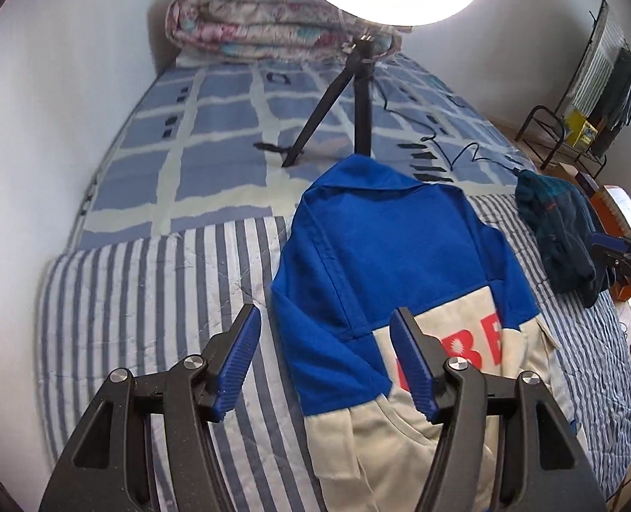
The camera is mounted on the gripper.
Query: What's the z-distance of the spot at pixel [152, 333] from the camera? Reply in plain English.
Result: The camera's distance to the spot at pixel [152, 333] comes out to 20.8 cm.
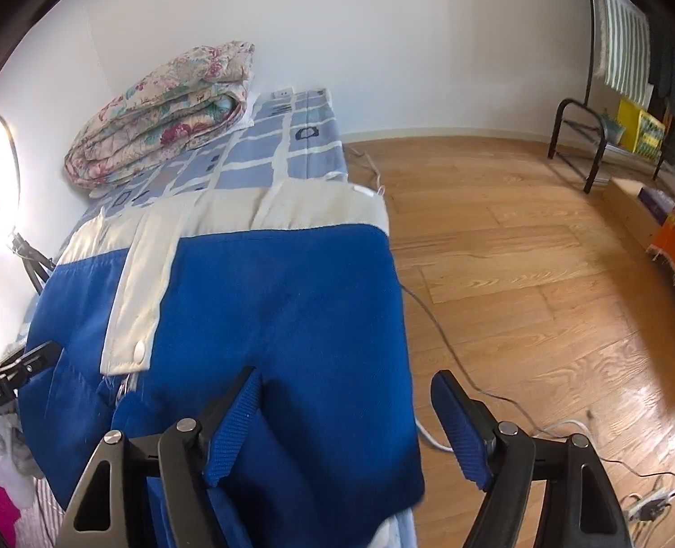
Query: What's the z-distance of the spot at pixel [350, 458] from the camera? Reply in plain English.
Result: The camera's distance to the spot at pixel [350, 458] comes out to 8.1 cm.
